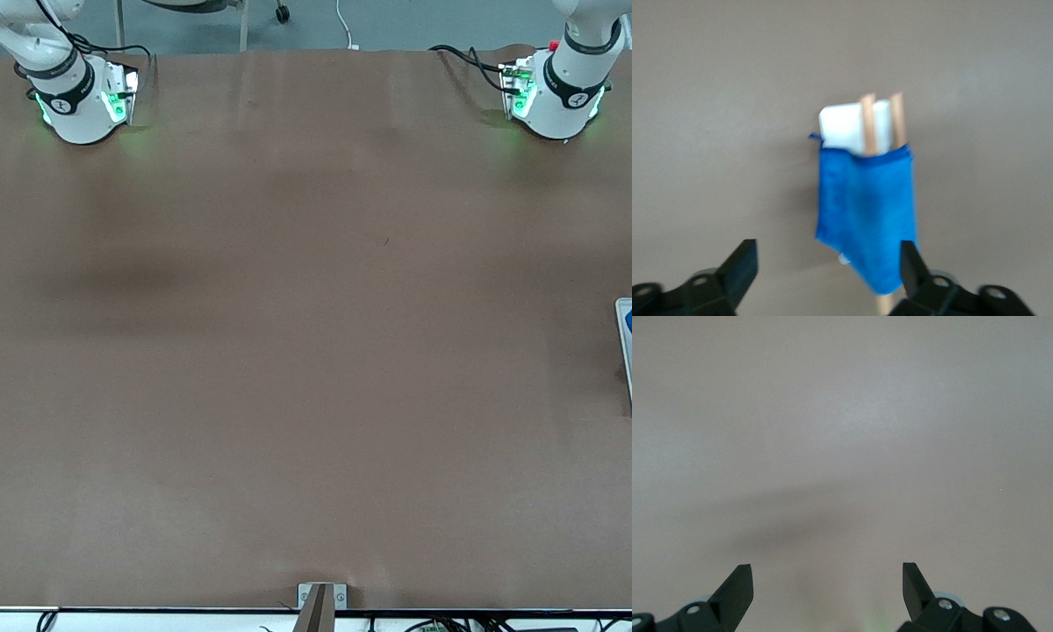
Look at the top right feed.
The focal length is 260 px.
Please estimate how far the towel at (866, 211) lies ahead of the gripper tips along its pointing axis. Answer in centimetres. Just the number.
12.0
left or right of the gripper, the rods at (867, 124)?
right
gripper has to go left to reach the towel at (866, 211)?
no
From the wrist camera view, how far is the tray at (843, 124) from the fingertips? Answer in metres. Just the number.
0.244
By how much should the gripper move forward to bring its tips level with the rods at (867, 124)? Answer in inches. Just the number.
3.9
